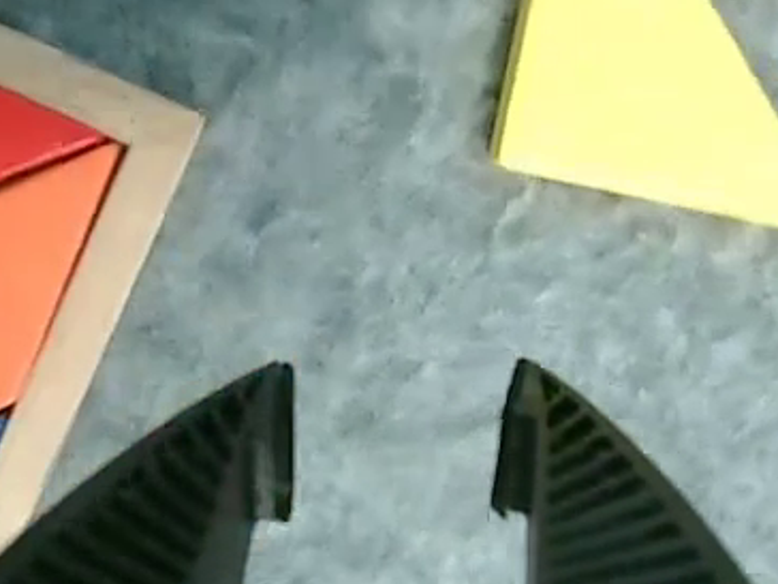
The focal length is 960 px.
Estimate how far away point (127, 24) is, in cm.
17.8
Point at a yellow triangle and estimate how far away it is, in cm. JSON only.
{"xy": [627, 75], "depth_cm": 18.2}
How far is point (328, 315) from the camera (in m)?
0.186
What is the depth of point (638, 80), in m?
0.183
